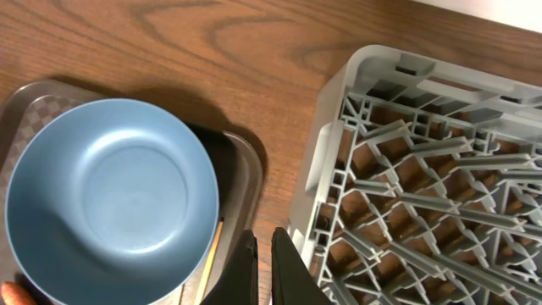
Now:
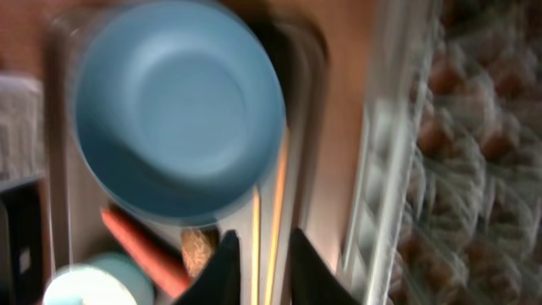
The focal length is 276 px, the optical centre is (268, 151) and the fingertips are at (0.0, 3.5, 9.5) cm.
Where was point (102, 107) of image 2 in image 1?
[41, 180]
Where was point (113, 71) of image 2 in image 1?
[62, 150]
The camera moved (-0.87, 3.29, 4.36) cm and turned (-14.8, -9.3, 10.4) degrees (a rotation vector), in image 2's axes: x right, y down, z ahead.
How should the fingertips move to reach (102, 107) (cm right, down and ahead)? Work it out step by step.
Match in image 1: (41, 180)
Lens distortion: small
With the camera's turn undone = (41, 180) rotated by (14.8, 9.3, -10.4) degrees = (111, 142)
Parallax in y = 142 − 107 = 35 px
Pixels from centre = 142 − 151 = -9 px
Depth = (focal length × move down − pixels from centre × move ahead) / parallax = (276 × 3.29 − (-9) × 4.36) / 35 = (908.04 − (-39.24)) / 35 = 947.28 / 35 = 27.1 cm
Right of the camera ≈ -16.5 cm
Down from the camera ≈ -4.4 cm
Offset = (right, down, depth) − fingertips = (-16.5, -4.4, 27.1) − (0.0, 3.5, 9.5) = (-16.5, -7.9, 17.6) cm
Is that point where the fingertips would close? no
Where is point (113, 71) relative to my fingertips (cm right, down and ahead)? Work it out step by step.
Match in image 1: (62, 150)
Lens distortion: small
With the camera's turn undone = (62, 150) rotated by (14.8, 9.3, -10.4) degrees = (119, 112)
Parallax in y = 112 − 71 = 41 px
Pixels from centre = 112 − 151 = -39 px
Depth = (focal length × move down − pixels from centre × move ahead) / parallax = (276 × 3.29 − (-39) × 4.36) / 41 = (908.04 − (-170.04)) / 41 = 1078.08 / 41 = 26.3 cm
Right of the camera ≈ -15.0 cm
Down from the camera ≈ -7.7 cm
Offset = (right, down, depth) − fingertips = (-15.0, -7.7, 26.3) − (0.0, 3.5, 9.5) = (-15.0, -11.2, 16.8) cm
Is that point where the fingertips would close? no
